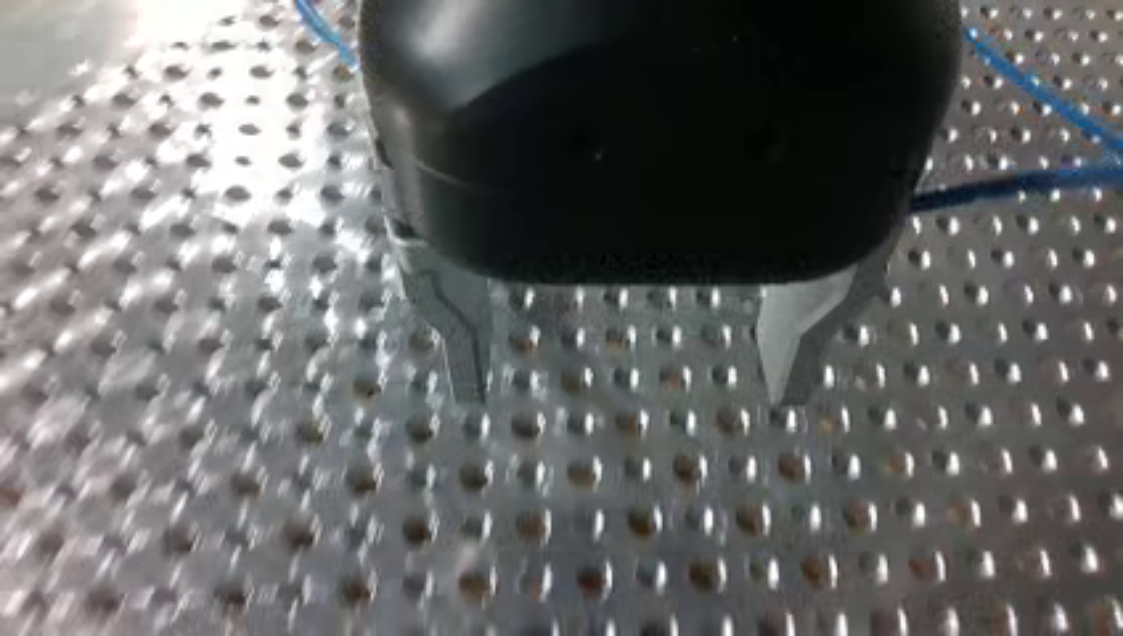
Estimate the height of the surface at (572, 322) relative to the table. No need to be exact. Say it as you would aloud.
zero centimetres
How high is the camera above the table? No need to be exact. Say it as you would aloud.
twenty centimetres
